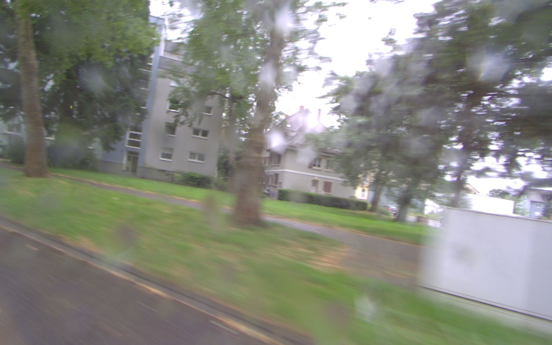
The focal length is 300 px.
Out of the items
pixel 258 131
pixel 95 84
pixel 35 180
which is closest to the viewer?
pixel 258 131

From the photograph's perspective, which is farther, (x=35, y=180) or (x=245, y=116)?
(x=245, y=116)

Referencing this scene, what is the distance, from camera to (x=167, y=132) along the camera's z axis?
39616mm

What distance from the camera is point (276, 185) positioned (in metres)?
42.2

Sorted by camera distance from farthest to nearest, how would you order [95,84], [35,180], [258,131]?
[95,84]
[35,180]
[258,131]

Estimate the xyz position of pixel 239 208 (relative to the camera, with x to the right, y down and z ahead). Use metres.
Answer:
(-0.92, 0.88, 7.64)

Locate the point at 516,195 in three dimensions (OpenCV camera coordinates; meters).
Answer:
(10.04, 0.94, 12.62)

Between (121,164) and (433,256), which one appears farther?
(121,164)

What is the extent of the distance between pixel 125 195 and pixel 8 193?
13.1 feet

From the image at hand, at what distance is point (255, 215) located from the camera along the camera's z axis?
7.67 metres

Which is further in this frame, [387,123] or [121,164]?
[121,164]

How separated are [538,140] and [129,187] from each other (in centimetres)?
1706

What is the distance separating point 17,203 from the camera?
6.52 metres

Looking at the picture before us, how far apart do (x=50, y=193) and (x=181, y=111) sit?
22.3m

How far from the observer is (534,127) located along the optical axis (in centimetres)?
836

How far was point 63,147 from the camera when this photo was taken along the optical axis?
2204 cm

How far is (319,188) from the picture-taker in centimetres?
4070

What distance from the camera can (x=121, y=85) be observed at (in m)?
23.7

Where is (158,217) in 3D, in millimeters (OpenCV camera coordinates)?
(-2875, 1071, 7391)

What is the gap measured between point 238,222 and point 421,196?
1647 centimetres

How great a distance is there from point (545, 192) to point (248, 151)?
12395 mm

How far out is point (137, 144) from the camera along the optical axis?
4015cm

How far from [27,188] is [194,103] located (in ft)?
71.6
